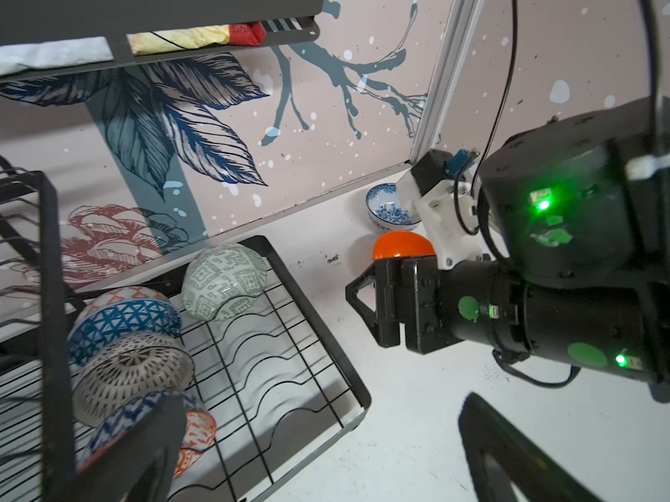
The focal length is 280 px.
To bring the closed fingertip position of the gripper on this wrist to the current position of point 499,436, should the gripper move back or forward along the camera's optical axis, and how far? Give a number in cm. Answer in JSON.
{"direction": "back", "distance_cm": 1.8}

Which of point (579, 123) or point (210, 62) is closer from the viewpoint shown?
point (579, 123)

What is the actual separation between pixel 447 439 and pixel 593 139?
13.86 inches

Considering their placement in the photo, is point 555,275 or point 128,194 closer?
point 555,275

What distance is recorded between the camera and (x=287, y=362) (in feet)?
1.289

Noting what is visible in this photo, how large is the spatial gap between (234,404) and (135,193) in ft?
1.124

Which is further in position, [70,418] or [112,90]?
[112,90]

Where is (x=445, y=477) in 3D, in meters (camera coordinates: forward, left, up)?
(0.334, -0.124, -0.242)

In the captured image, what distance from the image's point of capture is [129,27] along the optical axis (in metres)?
0.207

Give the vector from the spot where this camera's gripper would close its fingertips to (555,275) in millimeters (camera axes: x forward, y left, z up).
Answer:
(46, -111, 38)

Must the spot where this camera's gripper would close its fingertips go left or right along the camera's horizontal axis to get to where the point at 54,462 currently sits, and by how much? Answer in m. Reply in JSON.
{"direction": "left", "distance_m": 0.115}

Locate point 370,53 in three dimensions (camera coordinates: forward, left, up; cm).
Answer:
(52.8, -6.5, 34.7)

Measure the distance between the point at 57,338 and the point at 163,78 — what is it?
35.5 centimetres

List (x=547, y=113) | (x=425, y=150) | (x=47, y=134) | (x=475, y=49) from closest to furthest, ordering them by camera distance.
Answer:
1. (x=47, y=134)
2. (x=547, y=113)
3. (x=475, y=49)
4. (x=425, y=150)

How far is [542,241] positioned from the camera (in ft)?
0.451

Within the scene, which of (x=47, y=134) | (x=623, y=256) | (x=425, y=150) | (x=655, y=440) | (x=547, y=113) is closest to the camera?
(x=623, y=256)

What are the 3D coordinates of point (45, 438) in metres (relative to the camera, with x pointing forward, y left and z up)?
(0.118, 0.128, -0.077)

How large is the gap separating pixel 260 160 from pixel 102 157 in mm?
243

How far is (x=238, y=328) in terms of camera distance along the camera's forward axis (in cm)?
40.1

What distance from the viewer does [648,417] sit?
39.9 cm

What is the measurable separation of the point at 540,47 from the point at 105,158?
2.336 ft

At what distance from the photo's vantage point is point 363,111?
604 millimetres

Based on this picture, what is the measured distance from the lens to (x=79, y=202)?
397mm

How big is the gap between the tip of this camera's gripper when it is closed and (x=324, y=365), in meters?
0.321

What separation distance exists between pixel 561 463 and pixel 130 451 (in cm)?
46.8

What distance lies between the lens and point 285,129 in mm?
525

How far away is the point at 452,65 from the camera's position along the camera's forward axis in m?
0.615
